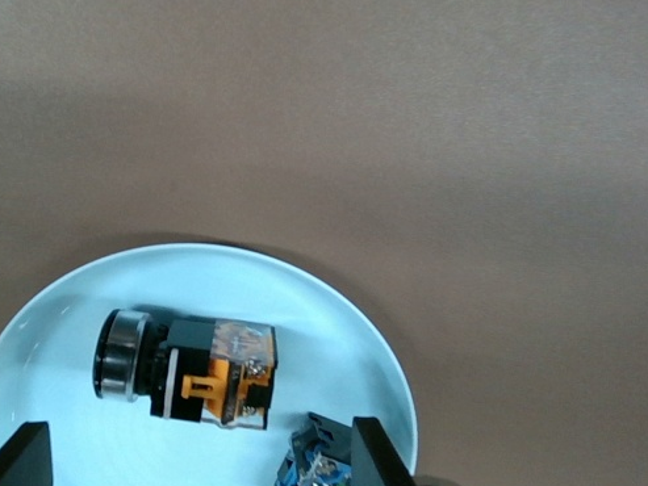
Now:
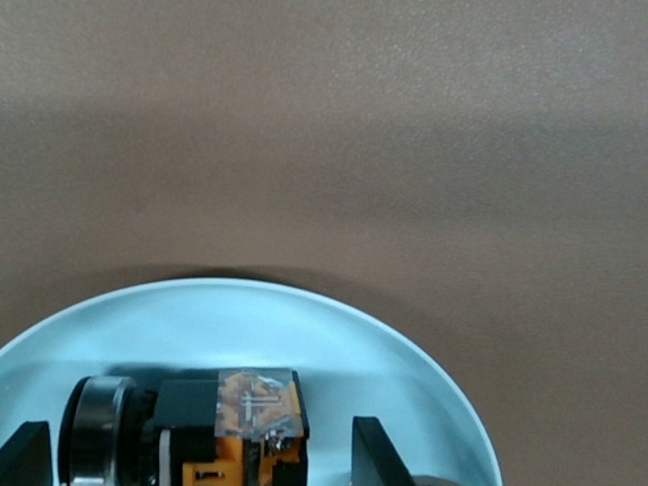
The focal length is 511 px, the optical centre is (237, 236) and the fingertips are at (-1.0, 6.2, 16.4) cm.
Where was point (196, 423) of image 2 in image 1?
[197, 347]
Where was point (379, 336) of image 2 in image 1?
[341, 310]
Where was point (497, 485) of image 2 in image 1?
[414, 436]
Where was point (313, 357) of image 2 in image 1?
[289, 318]
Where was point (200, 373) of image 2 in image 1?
[202, 319]
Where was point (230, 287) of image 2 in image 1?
[233, 255]
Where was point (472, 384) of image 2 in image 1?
[408, 358]
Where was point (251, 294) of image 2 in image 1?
[248, 263]
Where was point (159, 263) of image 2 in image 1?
[182, 231]
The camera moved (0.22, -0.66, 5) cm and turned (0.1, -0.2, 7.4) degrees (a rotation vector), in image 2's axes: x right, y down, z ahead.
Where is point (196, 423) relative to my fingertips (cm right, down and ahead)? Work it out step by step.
In image 1: (197, 347)
Lens distortion: small
Corrected for the turn = (197, 347) rotated by (-0.1, 0.2, -7.4) degrees = (213, 352)
Parallax in y = 352 - 423 = -71 px
Pixels from centre = 352 - 236 = 116 px
Depth = (focal length × move down - pixels from centre × move ahead) / parallax = (511 × (-0.66) - 116 × 5) / (-71) = (-337.26 - 580) / (-71) = -917.26 / (-71) = 12.9 cm
Right of the camera = (x - centre x) × depth / focal length = (196 - 237) × 12.9 / 511 = -1.0 cm
Down from the camera = (y - centre y) × depth / focal length = (423 - 236) × 12.9 / 511 = 4.7 cm
From the fingertips = (right, down, depth) - fingertips = (-1.0, 4.7, 12.9) - (-1.0, 6.2, 16.4) = (0.0, -1.5, -3.5) cm
Would closing now pinch that exact spot? maybe
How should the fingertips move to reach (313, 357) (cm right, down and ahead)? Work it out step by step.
In image 1: (289, 318)
Lens distortion: small
Corrected for the turn = (289, 318) rotated by (-0.1, 0.2, -7.4) degrees = (301, 311)
Parallax in y = 311 - 357 = -46 px
Pixels from centre = 311 - 236 = 75 px
Depth = (focal length × move down - pixels from centre × move ahead) / parallax = (511 × (-0.66) - 75 × 5) / (-46) = (-337.26 - 375) / (-46) = -712.26 / (-46) = 15.5 cm
Right of the camera = (x - centre x) × depth / focal length = (313 - 237) × 15.5 / 511 = 2.3 cm
Down from the camera = (y - centre y) × depth / focal length = (357 - 236) × 15.5 / 511 = 3.7 cm
From the fingertips = (right, down, depth) - fingertips = (2.3, 3.7, 15.5) - (-1.0, 6.2, 16.4) = (3.3, -2.5, -0.9) cm
Would closing now pinch that exact spot? no
